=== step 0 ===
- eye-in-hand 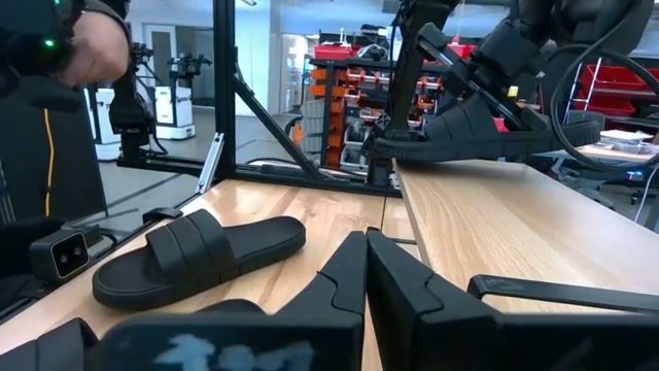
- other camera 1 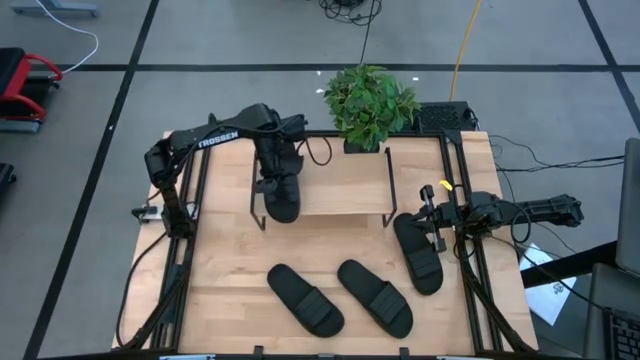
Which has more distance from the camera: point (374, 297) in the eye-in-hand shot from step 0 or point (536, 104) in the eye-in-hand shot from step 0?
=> point (536, 104) in the eye-in-hand shot from step 0
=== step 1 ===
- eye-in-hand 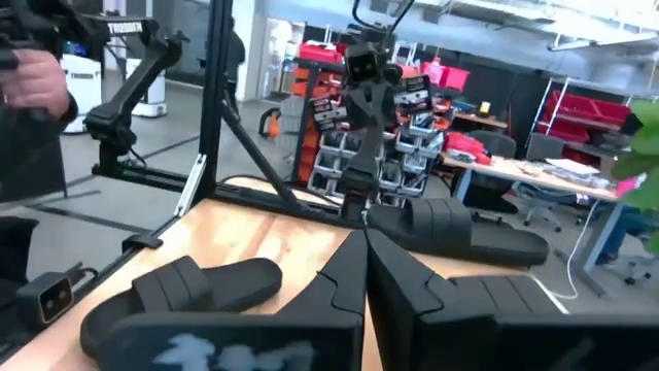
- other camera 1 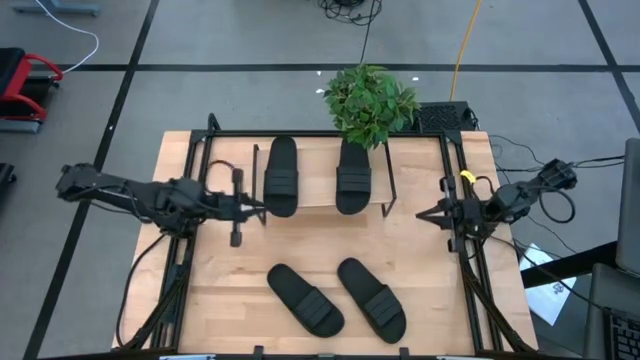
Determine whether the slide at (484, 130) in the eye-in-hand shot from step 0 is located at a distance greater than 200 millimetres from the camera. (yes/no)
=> yes
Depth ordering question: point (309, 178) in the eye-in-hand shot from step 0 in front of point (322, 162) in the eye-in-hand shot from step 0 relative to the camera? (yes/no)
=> yes
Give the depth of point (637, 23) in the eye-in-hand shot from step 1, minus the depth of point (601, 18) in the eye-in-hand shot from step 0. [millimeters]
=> 3184 millimetres
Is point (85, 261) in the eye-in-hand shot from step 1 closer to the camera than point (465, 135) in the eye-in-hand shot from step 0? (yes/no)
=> no
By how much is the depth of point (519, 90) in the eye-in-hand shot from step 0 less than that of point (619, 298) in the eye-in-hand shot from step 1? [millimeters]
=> 1893 millimetres
